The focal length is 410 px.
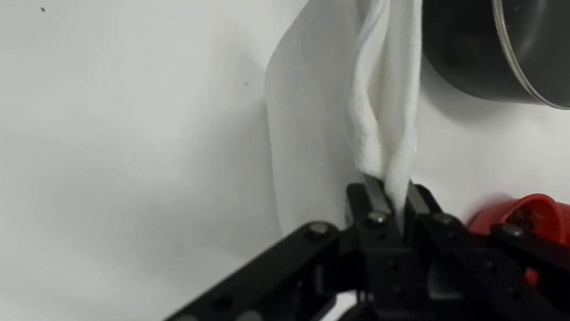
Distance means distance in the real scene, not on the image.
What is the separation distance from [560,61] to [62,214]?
42.4 cm

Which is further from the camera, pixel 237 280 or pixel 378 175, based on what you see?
pixel 378 175

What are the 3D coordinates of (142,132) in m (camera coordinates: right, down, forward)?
(-0.098, -0.019, 0.286)

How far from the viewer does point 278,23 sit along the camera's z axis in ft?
1.032

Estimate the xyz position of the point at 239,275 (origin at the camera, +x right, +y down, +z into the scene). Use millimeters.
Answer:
(-11, 28, 101)

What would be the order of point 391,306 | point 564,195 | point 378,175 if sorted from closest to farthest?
point 391,306, point 378,175, point 564,195

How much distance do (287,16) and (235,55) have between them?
0.053 meters

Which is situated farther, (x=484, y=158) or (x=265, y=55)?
(x=484, y=158)

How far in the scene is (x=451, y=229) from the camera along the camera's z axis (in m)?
0.121

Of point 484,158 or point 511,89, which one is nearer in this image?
point 511,89

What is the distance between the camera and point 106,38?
0.873 ft

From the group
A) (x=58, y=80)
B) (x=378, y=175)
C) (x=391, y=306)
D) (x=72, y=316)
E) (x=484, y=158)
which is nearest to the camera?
(x=391, y=306)

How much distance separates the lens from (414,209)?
138 mm

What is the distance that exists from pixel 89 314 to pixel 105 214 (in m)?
0.073

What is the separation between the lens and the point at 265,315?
0.092 m

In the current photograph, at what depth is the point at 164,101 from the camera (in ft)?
0.947

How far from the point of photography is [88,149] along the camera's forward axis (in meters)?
0.274

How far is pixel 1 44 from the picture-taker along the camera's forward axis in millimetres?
245

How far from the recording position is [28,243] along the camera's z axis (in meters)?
0.271

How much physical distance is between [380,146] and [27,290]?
252mm

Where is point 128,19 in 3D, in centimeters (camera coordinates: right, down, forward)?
(-10.1, -9.1, 26.9)

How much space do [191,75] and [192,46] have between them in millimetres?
20

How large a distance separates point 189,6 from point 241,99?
74 millimetres
